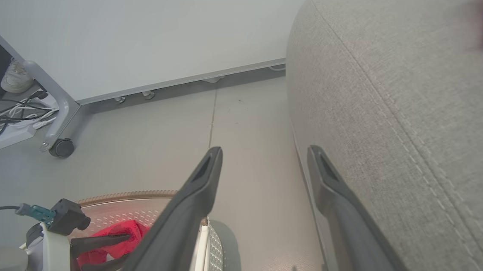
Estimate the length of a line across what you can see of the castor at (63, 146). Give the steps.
Real size ≈ 6.3 cm
Endpoints: (56, 156), (70, 139)
Size in pixels = sqrt((70 - 56)^2 + (156 - 139)^2) = 22 px
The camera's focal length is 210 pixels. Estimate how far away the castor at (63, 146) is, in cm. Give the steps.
Depth = focal length * real size / size in pixels = 210 * 6.3 / 22 = 60.1 cm
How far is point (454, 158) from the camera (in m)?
0.099
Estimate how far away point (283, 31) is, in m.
0.603
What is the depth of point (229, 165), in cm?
53.0
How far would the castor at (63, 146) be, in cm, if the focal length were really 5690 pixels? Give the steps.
Depth = focal length * real size / size in pixels = 5690 * 6.3 / 22 = 1629.4 cm
